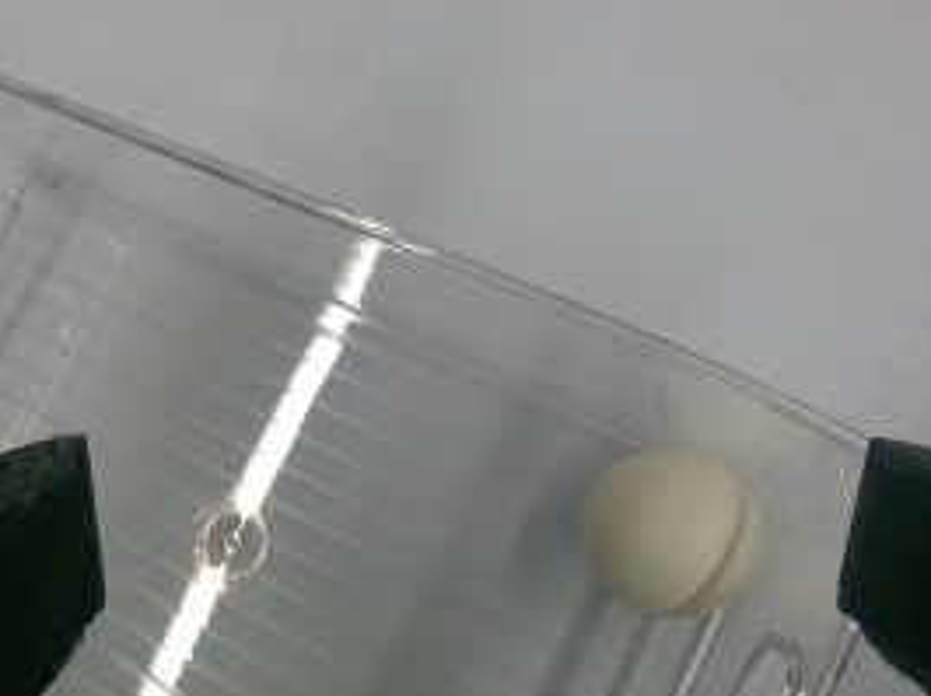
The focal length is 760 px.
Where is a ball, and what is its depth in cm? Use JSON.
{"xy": [680, 526], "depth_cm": 16.8}
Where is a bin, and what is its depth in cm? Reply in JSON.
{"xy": [190, 159], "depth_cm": 24.6}
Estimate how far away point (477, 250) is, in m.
0.227
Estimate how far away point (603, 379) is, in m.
0.216
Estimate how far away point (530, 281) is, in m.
0.223
